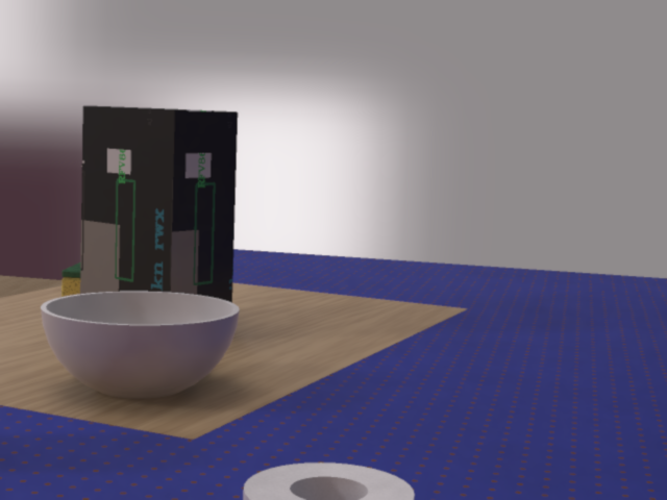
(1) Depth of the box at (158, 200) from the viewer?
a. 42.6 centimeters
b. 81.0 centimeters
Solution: b.
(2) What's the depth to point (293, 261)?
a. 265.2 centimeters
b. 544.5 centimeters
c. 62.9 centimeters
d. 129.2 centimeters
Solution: d.
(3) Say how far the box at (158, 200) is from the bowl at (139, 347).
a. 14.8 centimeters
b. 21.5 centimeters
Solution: b.
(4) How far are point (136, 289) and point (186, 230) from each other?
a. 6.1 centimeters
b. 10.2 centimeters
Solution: a.
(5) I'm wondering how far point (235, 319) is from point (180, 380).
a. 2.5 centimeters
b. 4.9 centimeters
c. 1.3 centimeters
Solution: b.
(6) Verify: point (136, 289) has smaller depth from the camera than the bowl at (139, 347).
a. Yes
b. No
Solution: b.
